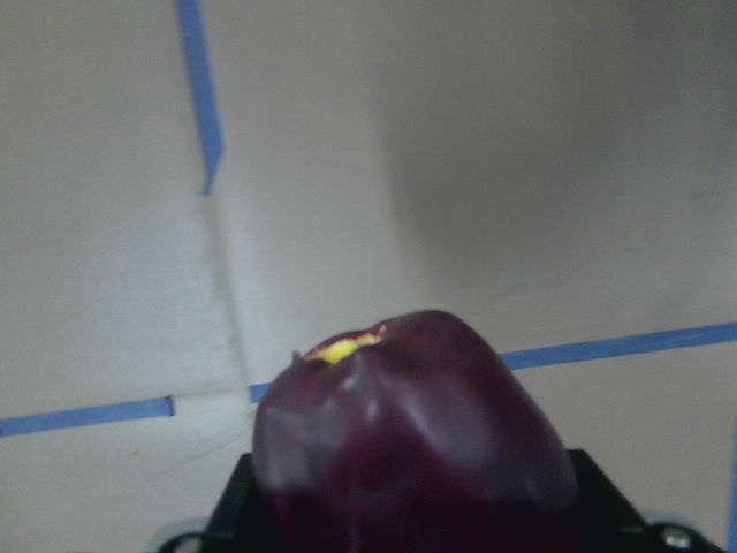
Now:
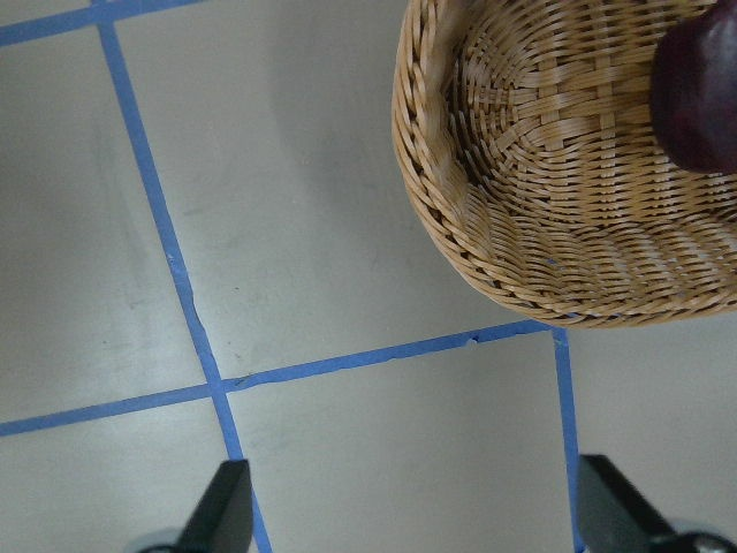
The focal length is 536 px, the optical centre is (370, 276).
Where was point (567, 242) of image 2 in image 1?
out of view
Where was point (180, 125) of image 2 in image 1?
out of view
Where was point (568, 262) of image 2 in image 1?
out of view
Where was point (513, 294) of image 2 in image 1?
out of view
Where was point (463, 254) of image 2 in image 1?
out of view
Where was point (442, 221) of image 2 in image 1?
out of view
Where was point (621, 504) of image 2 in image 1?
on the gripper
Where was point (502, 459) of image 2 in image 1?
out of view
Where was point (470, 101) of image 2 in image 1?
out of view
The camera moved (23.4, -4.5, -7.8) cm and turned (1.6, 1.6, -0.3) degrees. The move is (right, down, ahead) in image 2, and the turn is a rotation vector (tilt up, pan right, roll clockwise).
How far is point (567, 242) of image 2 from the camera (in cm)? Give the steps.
Same point in image 1: out of view, so can't triangulate
Depth by eye ≈ 32.4 cm
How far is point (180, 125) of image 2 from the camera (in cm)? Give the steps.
Same point in image 1: out of view, so can't triangulate
Depth by eye ≈ 31.5 cm
